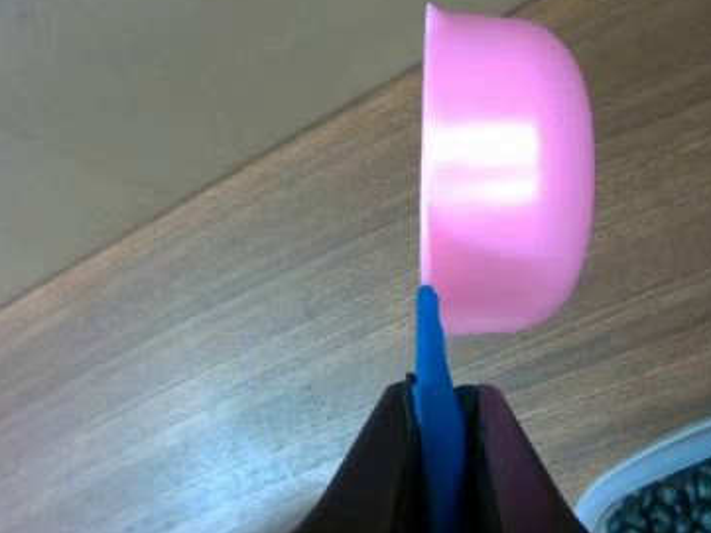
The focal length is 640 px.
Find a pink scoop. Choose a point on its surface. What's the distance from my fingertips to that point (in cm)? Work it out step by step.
Where the fingertips would meet: pixel (445, 415), depth: about 9.5 cm
Pink scoop: pixel (507, 122), depth: about 10.7 cm
Ahead = object depth - fingertip depth = 10.7 - 9.5 = 1.2 cm
Right of the fingertips: about 1.0 cm
Down from the fingertips: about -4.5 cm
Total distance = sqrt(ahead^2 + right^2 + down^2) = sqrt(1.2^2 + 1.0^2 + (-4.5)^2) = 4.8 cm
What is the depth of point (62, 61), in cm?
35.6
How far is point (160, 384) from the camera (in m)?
0.47
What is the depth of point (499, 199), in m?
0.11
